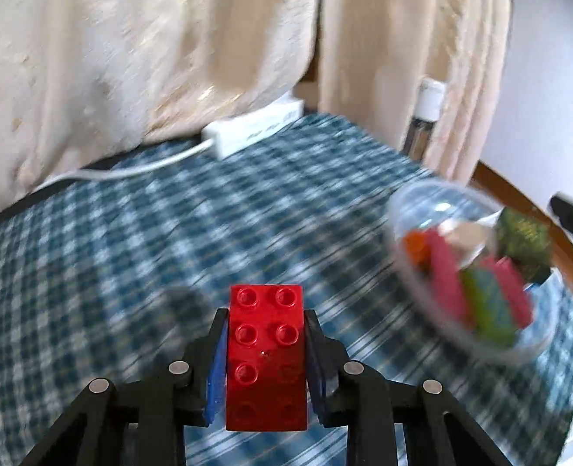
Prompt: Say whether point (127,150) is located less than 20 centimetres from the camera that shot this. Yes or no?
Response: no

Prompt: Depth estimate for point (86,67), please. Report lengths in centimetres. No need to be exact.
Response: Looks like 19 centimetres.

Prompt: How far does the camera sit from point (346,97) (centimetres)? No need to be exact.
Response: The depth is 53 centimetres.

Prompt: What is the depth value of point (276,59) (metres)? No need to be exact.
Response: Somewhere near 0.29 metres.

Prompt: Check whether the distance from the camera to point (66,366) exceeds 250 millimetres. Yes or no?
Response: no

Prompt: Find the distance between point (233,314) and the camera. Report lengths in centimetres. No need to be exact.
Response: 11 centimetres from the camera.

